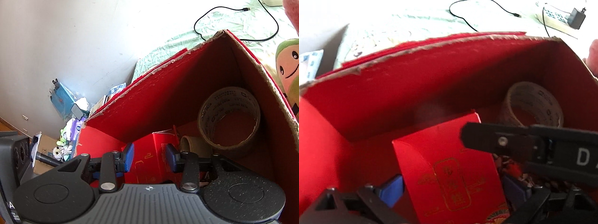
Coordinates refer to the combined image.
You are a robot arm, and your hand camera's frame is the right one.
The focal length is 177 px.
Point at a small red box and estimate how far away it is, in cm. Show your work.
Location: (452, 166)
Endpoints: (408, 191), (493, 163)
Apparent size = sqrt((493 - 408)^2 + (191 - 163)^2) = 89 px
Actual size ≈ 7.3 cm
Depth = focal length * actual size / apparent size = 177 * 7.3 / 89 = 14.5 cm
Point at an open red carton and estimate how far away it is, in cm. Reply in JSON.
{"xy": [428, 76], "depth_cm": 16.4}
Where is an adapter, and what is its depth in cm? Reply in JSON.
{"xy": [576, 19], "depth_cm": 34.9}
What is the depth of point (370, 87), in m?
0.146
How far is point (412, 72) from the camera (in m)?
0.151
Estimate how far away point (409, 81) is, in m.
0.160
